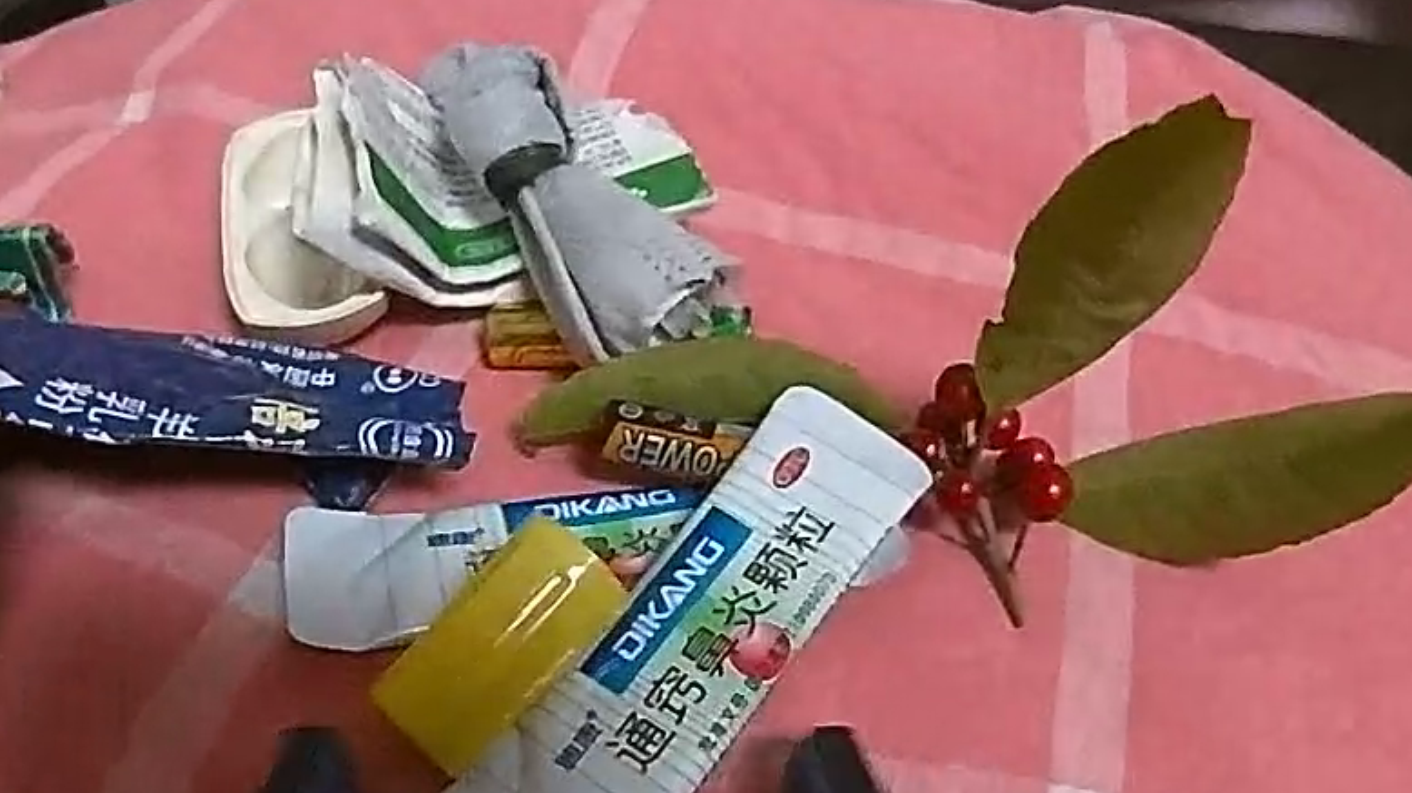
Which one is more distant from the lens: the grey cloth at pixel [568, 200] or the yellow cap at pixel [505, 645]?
the grey cloth
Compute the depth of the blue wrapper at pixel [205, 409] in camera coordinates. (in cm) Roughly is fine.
14 centimetres
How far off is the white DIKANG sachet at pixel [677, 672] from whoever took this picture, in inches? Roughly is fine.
5 inches
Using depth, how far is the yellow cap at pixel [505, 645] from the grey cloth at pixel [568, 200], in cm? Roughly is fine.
7 centimetres
